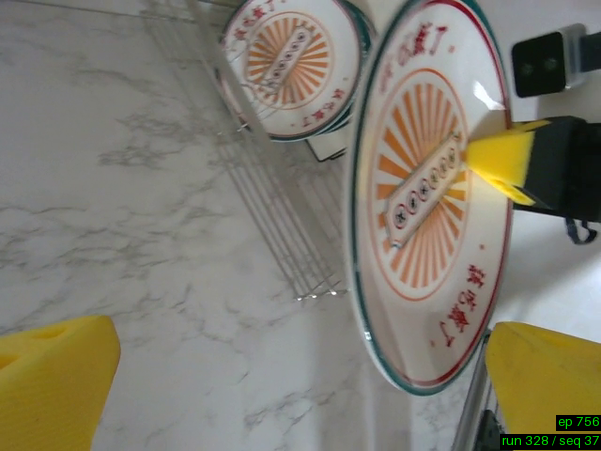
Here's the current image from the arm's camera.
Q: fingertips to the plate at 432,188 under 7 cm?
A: Nope
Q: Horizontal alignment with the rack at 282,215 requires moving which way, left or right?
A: Left
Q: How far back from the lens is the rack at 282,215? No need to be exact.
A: 47 cm
